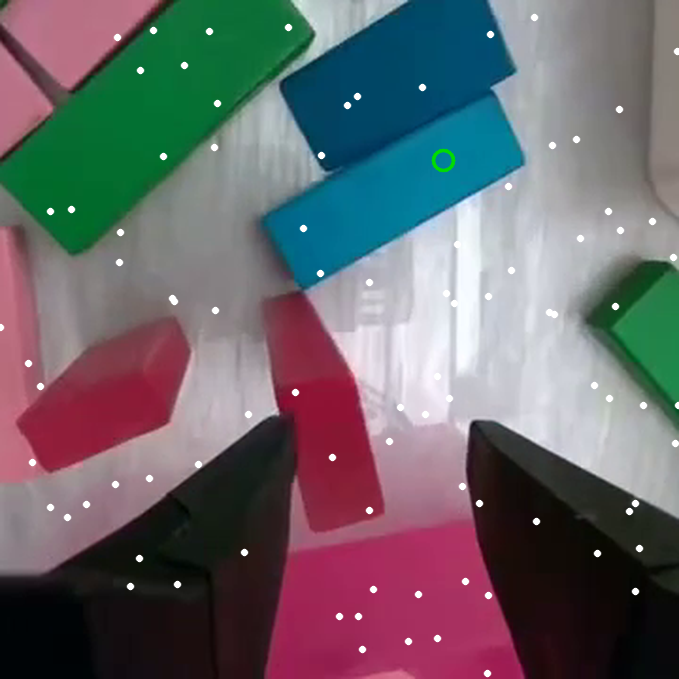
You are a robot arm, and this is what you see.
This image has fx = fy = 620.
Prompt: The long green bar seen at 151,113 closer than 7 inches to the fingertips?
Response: yes

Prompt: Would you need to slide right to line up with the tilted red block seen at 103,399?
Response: no

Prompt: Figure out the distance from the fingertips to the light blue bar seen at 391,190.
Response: 3.6 inches

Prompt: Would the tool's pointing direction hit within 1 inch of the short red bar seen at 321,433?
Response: yes

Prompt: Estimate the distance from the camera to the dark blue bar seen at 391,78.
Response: 6.8 inches

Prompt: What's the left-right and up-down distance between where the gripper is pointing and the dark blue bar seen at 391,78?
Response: right 0.3 inches, then up 2.5 inches

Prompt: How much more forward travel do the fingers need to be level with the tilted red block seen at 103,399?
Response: 0.9 inches

